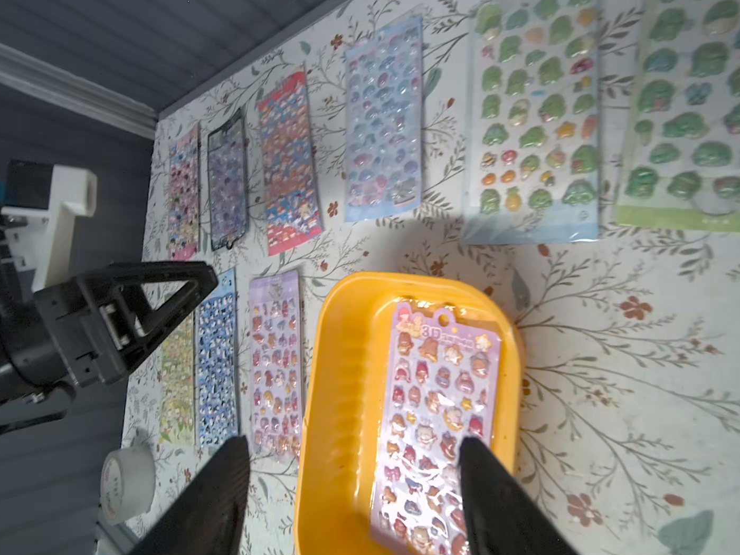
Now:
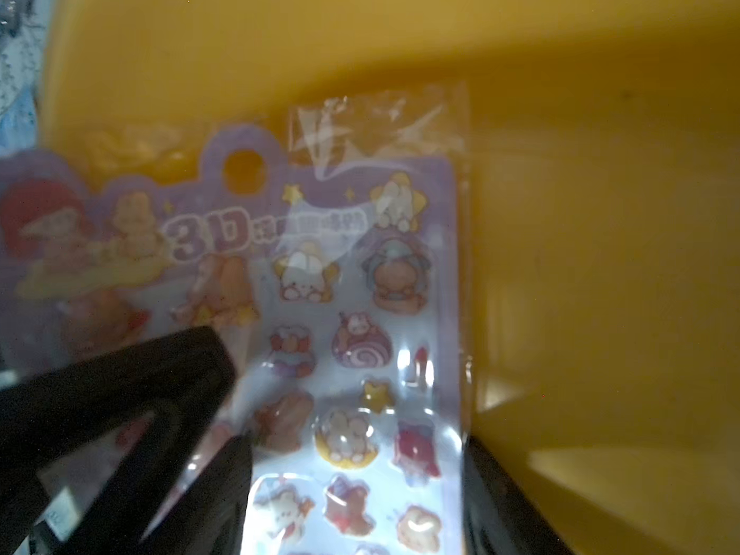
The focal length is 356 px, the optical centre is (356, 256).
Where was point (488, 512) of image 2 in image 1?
on the gripper
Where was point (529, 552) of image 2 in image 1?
on the gripper
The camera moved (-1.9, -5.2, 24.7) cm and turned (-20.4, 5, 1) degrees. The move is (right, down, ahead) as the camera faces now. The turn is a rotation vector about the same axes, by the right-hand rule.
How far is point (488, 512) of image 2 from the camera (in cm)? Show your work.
Same point in image 1: it moves with the camera, so can't triangulate
Depth by eye ≈ 7.7 cm
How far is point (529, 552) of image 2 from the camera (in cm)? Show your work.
Same point in image 1: it moves with the camera, so can't triangulate
Depth by eye ≈ 6.2 cm
